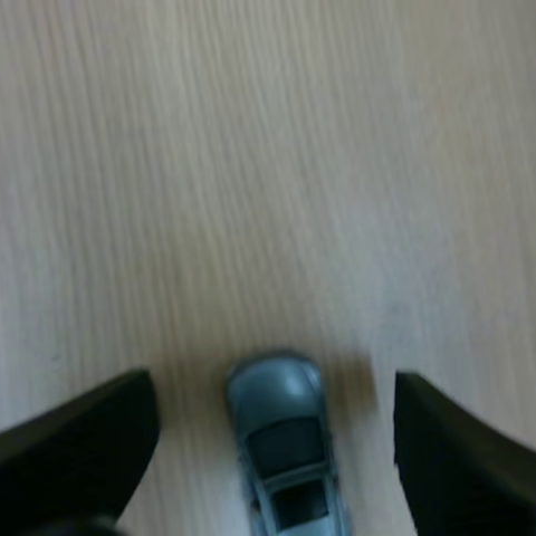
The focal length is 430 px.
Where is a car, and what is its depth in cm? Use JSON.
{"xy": [281, 437], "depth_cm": 10.8}
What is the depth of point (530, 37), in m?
0.15
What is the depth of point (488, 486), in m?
0.06
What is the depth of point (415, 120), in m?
0.14
